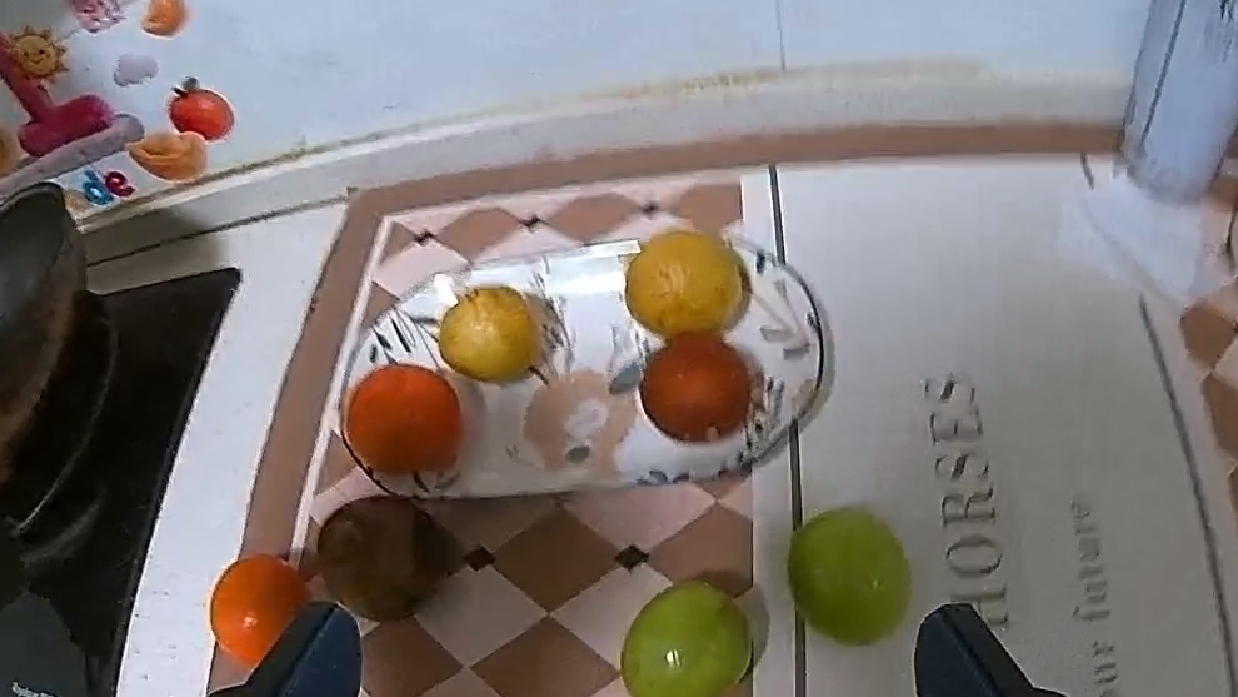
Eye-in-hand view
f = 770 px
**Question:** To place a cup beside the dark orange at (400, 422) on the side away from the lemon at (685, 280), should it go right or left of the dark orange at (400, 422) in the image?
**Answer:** left

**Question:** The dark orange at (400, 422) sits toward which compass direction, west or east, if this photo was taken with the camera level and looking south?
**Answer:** east

